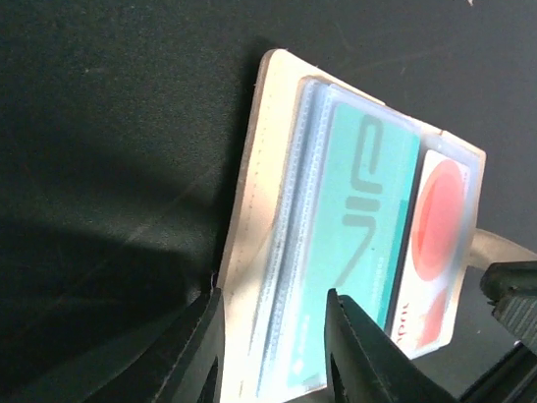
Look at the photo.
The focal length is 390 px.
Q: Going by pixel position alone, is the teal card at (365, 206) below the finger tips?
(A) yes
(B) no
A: B
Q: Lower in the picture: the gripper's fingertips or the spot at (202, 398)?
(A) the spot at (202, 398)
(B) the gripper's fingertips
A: A
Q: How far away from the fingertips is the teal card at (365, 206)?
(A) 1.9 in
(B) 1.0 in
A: A
